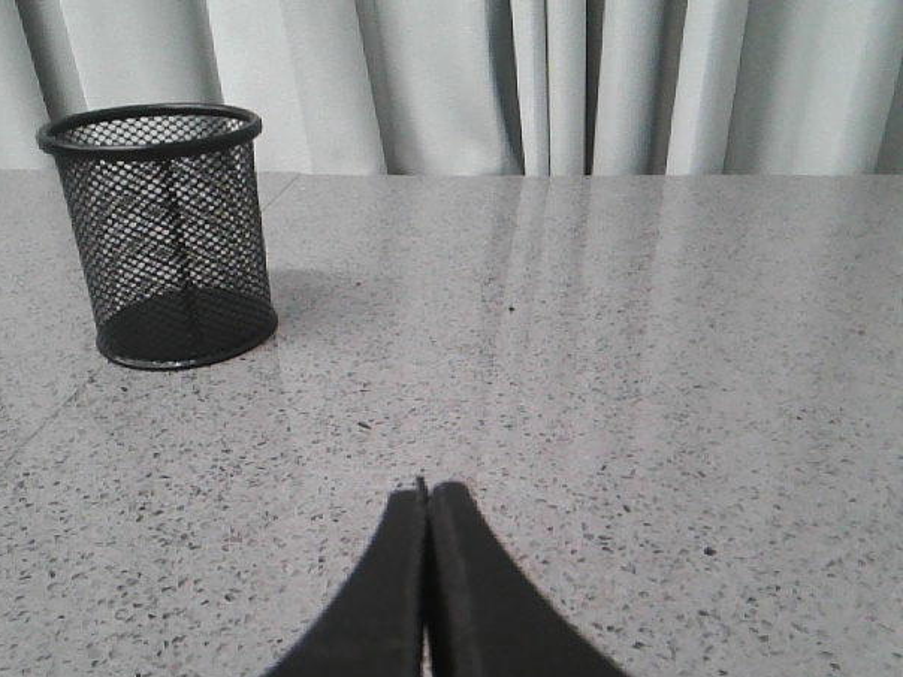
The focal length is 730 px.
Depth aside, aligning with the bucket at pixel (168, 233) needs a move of 10.4 centimetres to the left and 0.8 centimetres up.
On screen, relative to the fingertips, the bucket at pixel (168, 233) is higher.
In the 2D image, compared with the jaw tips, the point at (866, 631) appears lower.
